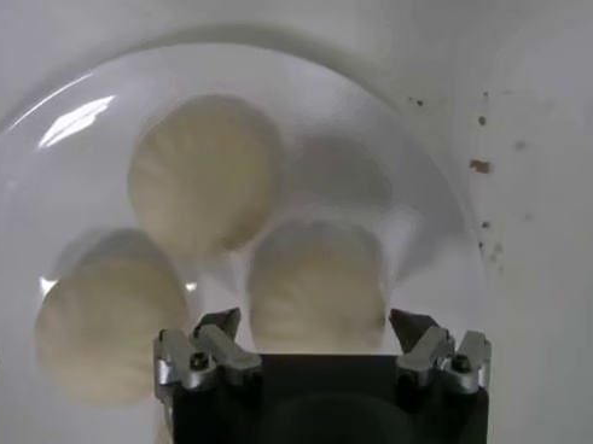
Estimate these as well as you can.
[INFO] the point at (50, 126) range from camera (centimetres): 21
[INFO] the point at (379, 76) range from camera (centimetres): 24
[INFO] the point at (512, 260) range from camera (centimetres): 26
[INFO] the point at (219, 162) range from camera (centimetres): 22
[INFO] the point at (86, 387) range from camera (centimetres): 21
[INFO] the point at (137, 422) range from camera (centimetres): 24
